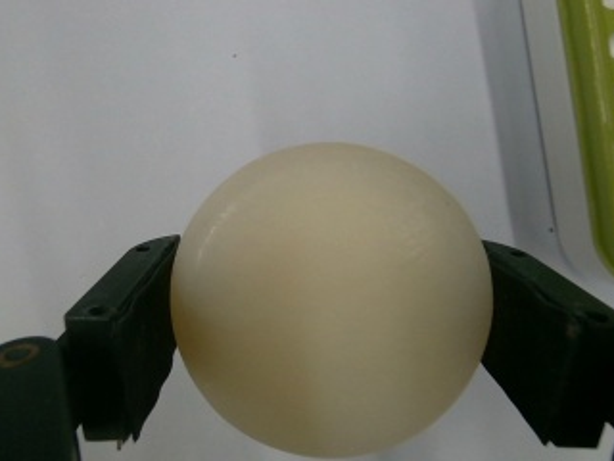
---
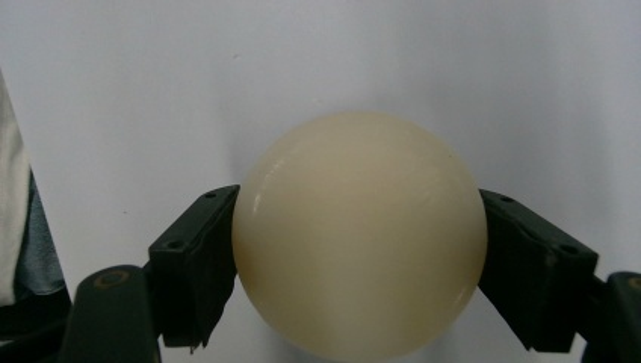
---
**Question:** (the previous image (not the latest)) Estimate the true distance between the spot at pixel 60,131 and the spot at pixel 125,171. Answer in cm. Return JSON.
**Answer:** {"result_cm": 3.2}

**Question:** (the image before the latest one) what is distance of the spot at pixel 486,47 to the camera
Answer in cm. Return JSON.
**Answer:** {"result_cm": 15.9}

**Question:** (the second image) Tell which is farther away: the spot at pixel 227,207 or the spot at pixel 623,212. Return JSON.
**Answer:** {"result": "spot at pixel 623,212"}

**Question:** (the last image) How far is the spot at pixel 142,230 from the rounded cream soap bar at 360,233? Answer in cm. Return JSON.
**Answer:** {"result_cm": 8.6}

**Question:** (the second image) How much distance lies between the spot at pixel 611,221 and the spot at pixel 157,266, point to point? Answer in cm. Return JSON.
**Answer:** {"result_cm": 14.1}

